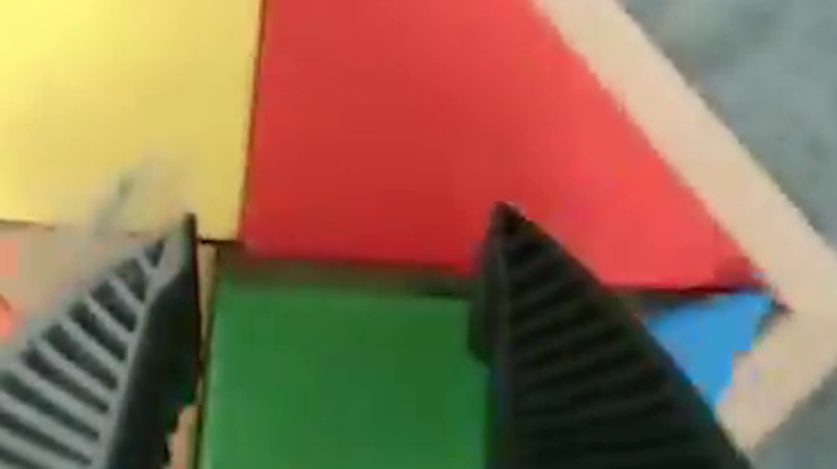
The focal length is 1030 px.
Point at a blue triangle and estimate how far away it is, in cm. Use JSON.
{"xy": [705, 335], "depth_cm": 12.8}
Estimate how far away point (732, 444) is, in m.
0.090
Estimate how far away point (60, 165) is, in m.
0.130
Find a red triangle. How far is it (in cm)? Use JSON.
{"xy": [419, 97], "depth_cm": 13.2}
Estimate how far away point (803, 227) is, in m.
0.133
